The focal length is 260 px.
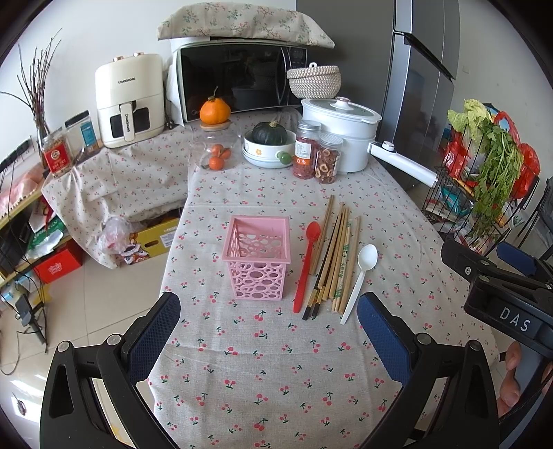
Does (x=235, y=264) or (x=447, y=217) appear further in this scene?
(x=447, y=217)

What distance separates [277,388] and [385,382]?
0.14 m

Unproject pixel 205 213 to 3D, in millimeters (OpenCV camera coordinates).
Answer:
(-134, -41, 430)

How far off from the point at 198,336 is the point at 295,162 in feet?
1.47

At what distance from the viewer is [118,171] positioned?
20.53 inches

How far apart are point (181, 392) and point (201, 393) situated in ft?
0.09

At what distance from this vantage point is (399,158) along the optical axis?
0.46 metres

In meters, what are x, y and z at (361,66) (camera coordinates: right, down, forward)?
(0.347, -0.639, 0.567)

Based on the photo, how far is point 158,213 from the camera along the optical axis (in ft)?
2.25

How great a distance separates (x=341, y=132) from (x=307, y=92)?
190 mm

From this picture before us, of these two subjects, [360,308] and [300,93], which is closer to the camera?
[360,308]

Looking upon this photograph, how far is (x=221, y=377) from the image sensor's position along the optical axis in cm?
21.4

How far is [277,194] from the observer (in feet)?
1.59

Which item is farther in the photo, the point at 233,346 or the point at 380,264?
the point at 380,264

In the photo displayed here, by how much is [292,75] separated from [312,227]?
1.518 ft

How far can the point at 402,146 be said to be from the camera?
70.0cm

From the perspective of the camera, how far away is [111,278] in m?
0.64

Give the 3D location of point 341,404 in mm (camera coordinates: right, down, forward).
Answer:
(87, 209, 186)

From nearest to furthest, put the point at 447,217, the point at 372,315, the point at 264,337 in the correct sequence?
the point at 372,315 → the point at 264,337 → the point at 447,217

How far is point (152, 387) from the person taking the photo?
0.19m

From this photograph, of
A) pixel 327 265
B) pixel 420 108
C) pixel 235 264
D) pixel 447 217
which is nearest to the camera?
pixel 235 264

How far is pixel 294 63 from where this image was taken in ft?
1.83

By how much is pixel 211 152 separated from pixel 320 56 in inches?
27.41
